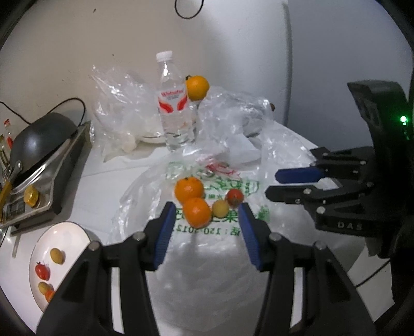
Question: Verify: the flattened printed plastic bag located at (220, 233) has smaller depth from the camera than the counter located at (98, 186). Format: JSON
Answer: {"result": true}

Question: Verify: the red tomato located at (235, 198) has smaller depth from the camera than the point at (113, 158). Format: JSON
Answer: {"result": true}

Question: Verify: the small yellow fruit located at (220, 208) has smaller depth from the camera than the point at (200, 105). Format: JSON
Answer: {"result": true}

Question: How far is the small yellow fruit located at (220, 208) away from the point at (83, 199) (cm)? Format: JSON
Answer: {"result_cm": 29.0}

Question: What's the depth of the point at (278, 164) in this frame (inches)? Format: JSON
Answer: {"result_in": 9.4}

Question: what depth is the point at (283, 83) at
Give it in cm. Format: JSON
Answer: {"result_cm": 71.9}

